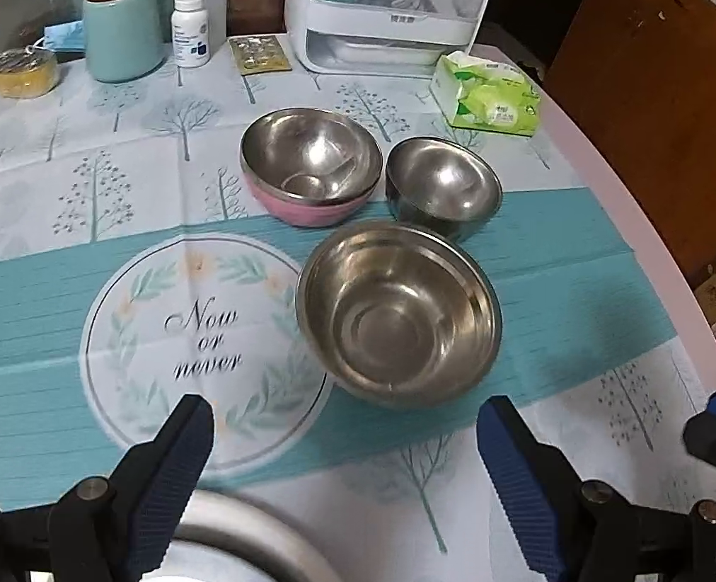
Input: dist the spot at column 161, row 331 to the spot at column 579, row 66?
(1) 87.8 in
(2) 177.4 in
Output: 1
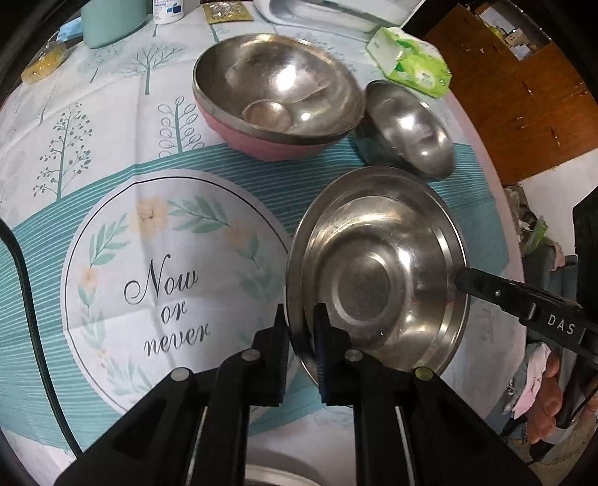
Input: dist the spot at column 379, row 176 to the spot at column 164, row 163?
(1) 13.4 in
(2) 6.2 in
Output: 2
